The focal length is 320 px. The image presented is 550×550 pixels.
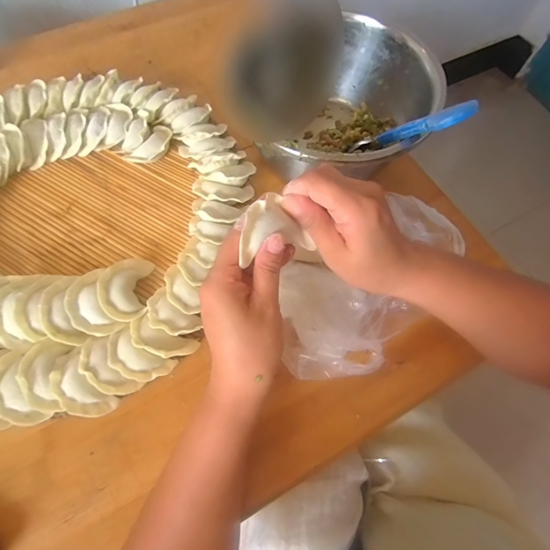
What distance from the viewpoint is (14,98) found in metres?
0.389

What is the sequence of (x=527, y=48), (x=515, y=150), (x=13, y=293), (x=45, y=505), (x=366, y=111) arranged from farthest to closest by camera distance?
1. (x=515, y=150)
2. (x=527, y=48)
3. (x=366, y=111)
4. (x=13, y=293)
5. (x=45, y=505)

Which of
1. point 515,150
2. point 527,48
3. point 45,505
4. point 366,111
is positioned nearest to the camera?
point 45,505

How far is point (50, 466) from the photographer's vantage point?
0.273 m

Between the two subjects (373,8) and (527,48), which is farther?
(373,8)

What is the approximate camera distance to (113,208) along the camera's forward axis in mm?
354

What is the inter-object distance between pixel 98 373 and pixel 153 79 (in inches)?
15.70

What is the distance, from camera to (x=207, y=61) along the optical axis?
0.463 m

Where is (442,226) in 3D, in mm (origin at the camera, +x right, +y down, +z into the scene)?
(172, -50, 331)

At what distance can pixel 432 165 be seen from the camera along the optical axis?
1715 millimetres

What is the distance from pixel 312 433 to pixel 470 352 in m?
0.169

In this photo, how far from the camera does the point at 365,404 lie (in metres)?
0.293

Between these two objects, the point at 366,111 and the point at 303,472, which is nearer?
the point at 303,472

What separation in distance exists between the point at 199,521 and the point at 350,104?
18.29 inches

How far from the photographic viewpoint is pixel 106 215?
351 millimetres

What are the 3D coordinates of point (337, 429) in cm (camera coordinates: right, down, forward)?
(5.5, 13.6, 28.5)

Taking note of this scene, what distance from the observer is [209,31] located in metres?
0.499

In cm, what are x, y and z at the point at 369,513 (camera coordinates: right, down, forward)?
(11.6, 29.1, 39.3)

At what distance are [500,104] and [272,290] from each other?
1.609 metres

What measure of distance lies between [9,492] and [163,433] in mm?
127

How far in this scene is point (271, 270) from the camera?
0.221m

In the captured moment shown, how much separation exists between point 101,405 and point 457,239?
37.0cm

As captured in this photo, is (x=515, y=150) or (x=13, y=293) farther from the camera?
(x=515, y=150)
